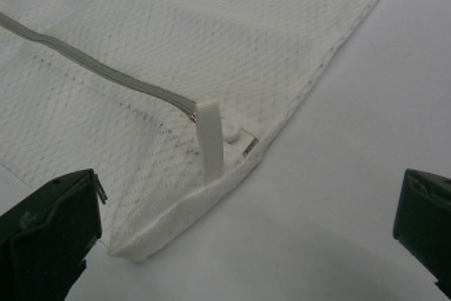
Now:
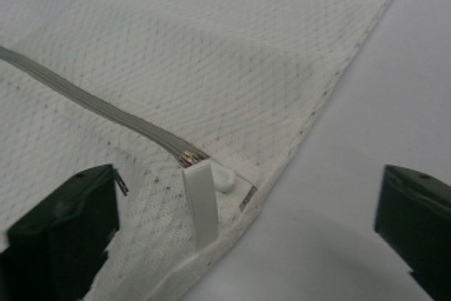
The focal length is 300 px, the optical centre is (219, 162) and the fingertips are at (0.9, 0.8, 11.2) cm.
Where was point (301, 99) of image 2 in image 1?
[300, 71]
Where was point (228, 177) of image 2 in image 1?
[233, 128]
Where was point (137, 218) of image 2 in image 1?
[153, 158]
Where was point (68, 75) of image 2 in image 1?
[94, 53]
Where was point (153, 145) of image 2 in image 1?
[168, 105]
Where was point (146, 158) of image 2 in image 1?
[162, 114]
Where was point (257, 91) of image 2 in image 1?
[261, 65]
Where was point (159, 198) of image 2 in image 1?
[172, 143]
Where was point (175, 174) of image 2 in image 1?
[187, 126]
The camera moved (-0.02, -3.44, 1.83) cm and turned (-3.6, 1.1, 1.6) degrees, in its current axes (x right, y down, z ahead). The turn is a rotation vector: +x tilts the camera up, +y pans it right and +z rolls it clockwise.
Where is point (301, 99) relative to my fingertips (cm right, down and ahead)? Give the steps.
In image 1: (300, 71)
Lens distortion: small
With the camera's turn undone = (300, 71) rotated by (3.6, -1.1, -1.6) degrees = (293, 48)
Parallax in y = 48 - 99 = -51 px
Pixels from centre = 48 - 162 = -114 px
Depth = (focal length * move down - pixels from centre * move ahead) / parallax = (300 * (-3.44) - (-114) * 1.83) / (-51) = (-1032 - (-208.62)) / (-51) = -823.38 / (-51) = 16.1 cm
Right of the camera = (x - centre x) * depth / focal length = (301 - 219) * 16.1 / 300 = 4.4 cm
Down from the camera = (y - centre y) * depth / focal length = (99 - 162) * 16.1 / 300 = -3.4 cm
From the fingertips = (right, down, depth) - fingertips = (4.4, -3.4, 16.1) - (0.9, 0.8, 11.2) = (3.5, -4.2, 4.9) cm
Between the fingers? no
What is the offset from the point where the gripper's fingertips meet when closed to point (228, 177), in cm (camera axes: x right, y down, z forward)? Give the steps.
In image 1: (233, 128)
Lens distortion: small
With the camera's turn undone = (233, 128) rotated by (3.6, -1.1, -1.6) degrees = (226, 108)
Parallax in y = 108 - 177 = -69 px
Pixels from centre = 108 - 162 = -54 px
Depth = (focal length * move down - pixels from centre * move ahead) / parallax = (300 * (-3.44) - (-54) * 1.83) / (-69) = (-1032 - (-98.82)) / (-69) = -933.18 / (-69) = 13.5 cm
Right of the camera = (x - centre x) * depth / focal length = (228 - 219) * 13.5 / 300 = 0.4 cm
Down from the camera = (y - centre y) * depth / focal length = (177 - 162) * 13.5 / 300 = 0.7 cm
From the fingertips = (right, down, depth) - fingertips = (0.4, 0.7, 13.5) - (0.9, 0.8, 11.2) = (-0.5, -0.1, 2.3) cm
Between the fingers? no
